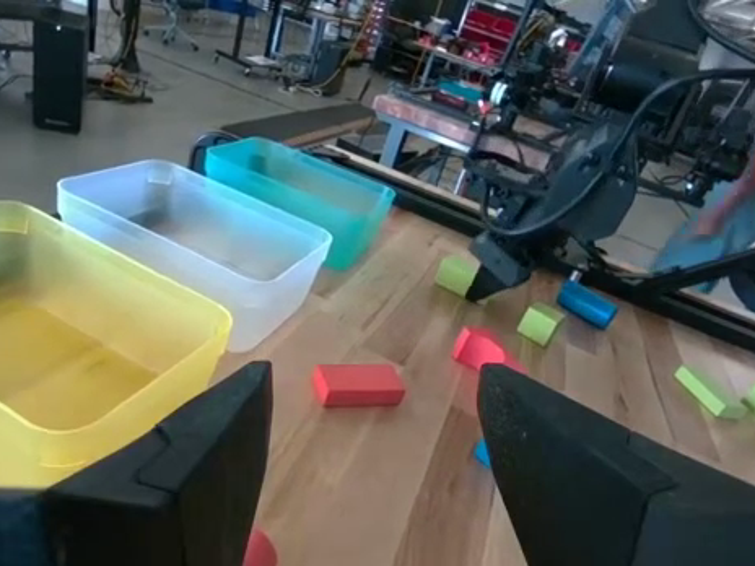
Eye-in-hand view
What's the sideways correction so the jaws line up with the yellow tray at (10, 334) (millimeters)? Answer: For the yellow tray at (10, 334): 213 millimeters to the left.
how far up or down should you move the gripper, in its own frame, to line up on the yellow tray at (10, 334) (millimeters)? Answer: In the gripper's own frame, the vertical correction needed to align with the yellow tray at (10, 334) is 76 millimeters down.
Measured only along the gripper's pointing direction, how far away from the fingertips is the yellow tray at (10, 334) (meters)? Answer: Approx. 0.198 meters.
